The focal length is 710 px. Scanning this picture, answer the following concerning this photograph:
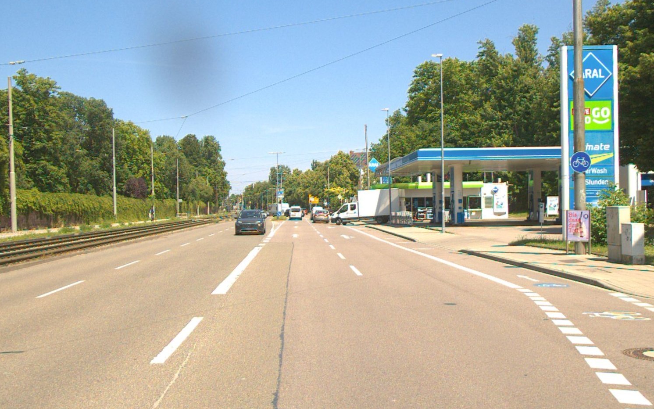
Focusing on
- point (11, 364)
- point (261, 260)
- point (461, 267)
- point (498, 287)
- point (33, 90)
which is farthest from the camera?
point (33, 90)

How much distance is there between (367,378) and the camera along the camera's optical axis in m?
6.26

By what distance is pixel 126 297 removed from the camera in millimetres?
12369

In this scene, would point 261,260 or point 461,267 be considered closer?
point 461,267

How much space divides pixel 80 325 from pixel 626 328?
719cm

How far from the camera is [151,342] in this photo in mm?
7868

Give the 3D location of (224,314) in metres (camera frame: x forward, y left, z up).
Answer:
(10.14, 1.47, -1.51)

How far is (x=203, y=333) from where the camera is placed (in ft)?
28.3

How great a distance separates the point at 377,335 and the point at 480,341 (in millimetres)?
1214

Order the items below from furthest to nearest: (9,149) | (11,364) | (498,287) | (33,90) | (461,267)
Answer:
(33,90) > (9,149) > (461,267) > (498,287) > (11,364)

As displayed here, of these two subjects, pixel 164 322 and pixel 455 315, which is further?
pixel 455 315

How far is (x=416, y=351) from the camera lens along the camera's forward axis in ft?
24.7

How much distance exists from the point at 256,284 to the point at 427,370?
796cm

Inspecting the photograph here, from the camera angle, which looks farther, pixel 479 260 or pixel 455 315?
pixel 479 260

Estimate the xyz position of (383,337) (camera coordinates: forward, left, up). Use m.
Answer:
(8.36, -0.66, -1.50)

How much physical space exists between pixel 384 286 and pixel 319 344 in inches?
244

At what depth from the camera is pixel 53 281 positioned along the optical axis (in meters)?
15.5

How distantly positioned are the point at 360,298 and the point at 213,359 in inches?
211

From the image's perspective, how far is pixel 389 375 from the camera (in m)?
6.34

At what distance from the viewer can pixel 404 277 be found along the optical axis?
16005mm

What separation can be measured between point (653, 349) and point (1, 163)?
4837cm

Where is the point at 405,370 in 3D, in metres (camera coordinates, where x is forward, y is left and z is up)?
(6.58, -0.73, -1.46)

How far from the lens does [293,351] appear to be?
7.33 meters
